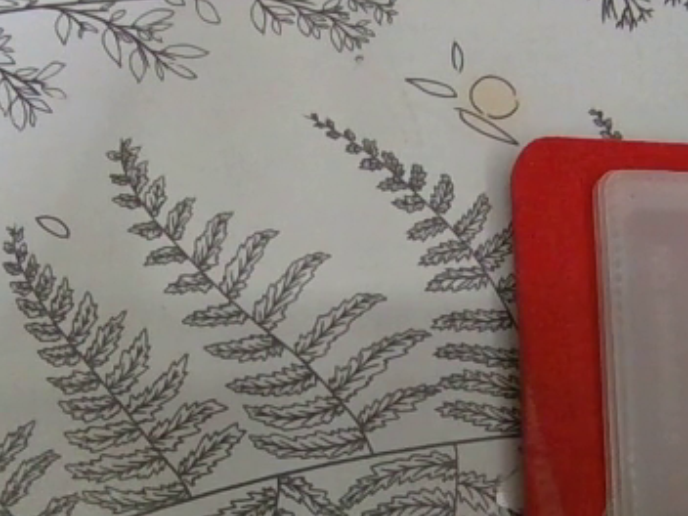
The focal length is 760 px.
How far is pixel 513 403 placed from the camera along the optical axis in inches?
4.19

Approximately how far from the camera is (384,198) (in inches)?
4.44

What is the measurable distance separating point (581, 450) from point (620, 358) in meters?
0.01

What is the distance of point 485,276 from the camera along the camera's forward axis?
0.11 m

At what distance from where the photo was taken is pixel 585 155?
0.376 ft

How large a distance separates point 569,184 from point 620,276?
15mm

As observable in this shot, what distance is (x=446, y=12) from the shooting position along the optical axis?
123mm

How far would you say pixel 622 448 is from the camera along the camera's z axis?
103 millimetres

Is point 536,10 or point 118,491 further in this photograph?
point 536,10

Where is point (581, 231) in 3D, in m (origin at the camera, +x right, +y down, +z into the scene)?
(0.033, -0.004, 0.110)

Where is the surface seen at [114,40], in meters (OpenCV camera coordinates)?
(-0.035, -0.033, 0.115)

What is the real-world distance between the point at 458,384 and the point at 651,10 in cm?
6.9

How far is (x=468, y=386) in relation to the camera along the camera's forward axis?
4.19 inches

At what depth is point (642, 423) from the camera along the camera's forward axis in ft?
0.35

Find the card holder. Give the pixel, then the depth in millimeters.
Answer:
(558, 423), 103 millimeters

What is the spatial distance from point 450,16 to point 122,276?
65mm
